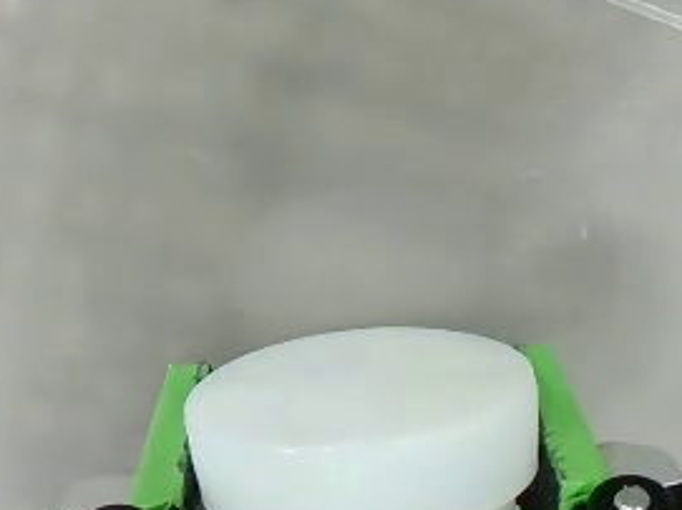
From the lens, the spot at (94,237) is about 15.5 centimeters away.
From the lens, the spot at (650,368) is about 16.6 centimeters away.
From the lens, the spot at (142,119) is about 14.7 centimeters away.
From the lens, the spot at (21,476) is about 17.7 centimeters away.
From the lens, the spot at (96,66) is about 14.3 centimeters away.
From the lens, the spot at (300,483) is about 11.9 centimeters away.
